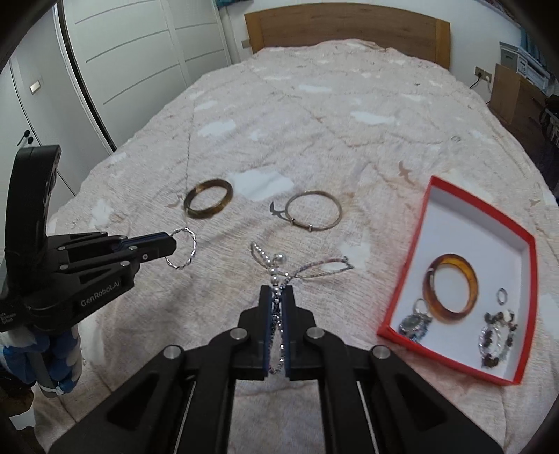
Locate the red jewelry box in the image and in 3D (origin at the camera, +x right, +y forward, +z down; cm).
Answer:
[433,209], at (20.8, 22.8, -3.4)

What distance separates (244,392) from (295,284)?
11.7cm

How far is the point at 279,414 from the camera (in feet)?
0.446

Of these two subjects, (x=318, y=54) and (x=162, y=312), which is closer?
(x=162, y=312)

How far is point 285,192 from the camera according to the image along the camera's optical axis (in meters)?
0.282

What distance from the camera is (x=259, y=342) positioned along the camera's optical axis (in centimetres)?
7.7

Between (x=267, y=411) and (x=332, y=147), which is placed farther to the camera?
(x=332, y=147)

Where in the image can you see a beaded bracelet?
[498, 334]

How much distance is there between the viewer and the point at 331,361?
0.063 meters

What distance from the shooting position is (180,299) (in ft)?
0.735

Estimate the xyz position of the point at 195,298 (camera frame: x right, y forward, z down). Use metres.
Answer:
(-0.090, 0.220, 0.070)

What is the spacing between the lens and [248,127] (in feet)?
1.389

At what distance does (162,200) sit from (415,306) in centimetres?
38.2

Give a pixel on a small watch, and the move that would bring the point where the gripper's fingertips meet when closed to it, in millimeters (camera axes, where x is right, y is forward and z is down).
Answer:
[414,323], offset (130, 31, 47)

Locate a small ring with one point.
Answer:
[502, 295]

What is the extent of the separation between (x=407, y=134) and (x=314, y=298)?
0.394 metres

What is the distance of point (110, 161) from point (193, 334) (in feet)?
2.146

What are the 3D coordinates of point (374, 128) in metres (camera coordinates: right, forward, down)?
(0.203, 0.371, -0.221)

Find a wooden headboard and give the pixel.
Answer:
[346, 28]

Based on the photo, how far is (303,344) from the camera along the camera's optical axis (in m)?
0.076

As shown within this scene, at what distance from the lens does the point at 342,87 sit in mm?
554

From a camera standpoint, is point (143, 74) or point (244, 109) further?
point (143, 74)

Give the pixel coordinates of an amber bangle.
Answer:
[450,288]
